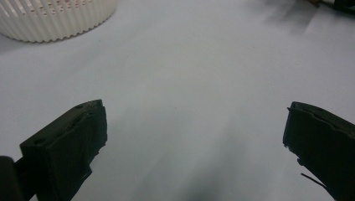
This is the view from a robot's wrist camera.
Is the basket wall near (54, 17) further back in the scene than the surface at (149, 123)? Return a boolean.
true
When you look at this photo, can you tell me which of the two, the surface at (186, 102) or the surface at (164, 163), is positioned farther away from the camera that took it? Use a full sentence.
Of the surface at (186, 102) and the surface at (164, 163), the more distant from the viewpoint is the surface at (186, 102).
The surface at (179, 141) — depth? Use a full sentence.
The estimated depth of the surface at (179, 141) from the camera is 14.8 cm.
Tell me if the surface at (319, 105) is farther away than the surface at (6, 116). Return a boolean.
true
